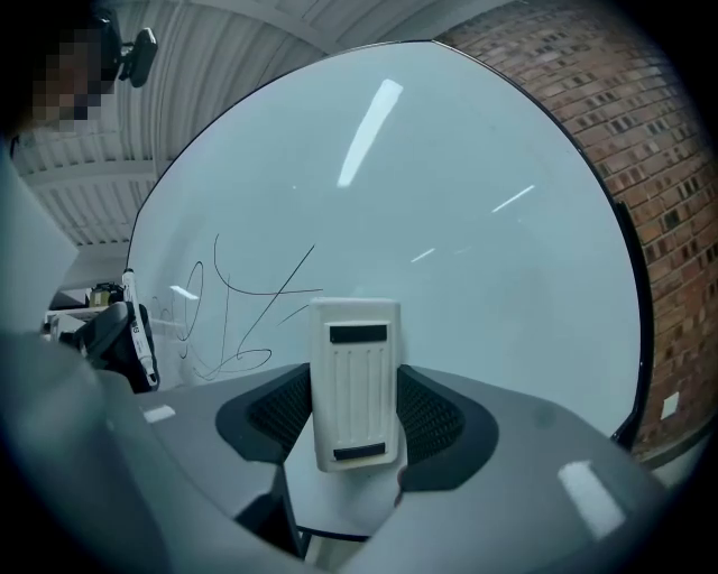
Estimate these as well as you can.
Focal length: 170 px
Query: What distance is there between the point at column 229, row 287 and the eraser seen at column 356, row 382? Tell me briefly.
Result: It comes to 164 mm.
Query: What distance is there between the point at column 369, row 401 and the point at column 384, row 398? Tell me briefly.
Result: It comes to 9 mm.
Query: What distance is there between the point at column 212, row 286 and the point at column 370, row 414? Tell me briefly.
Result: It comes to 206 mm.
Query: What distance is there between the point at column 389, row 339 and the point at column 362, row 429? Tell me briefly.
Result: It comes to 58 mm.
Query: distance camera the eraser seen at column 356, row 382
Tell me briefly.
Result: It's roughly 87 mm from the lens.
Query: depth from camera for the point at column 369, row 401
Tell me briefly.
Result: Close to 86 mm.
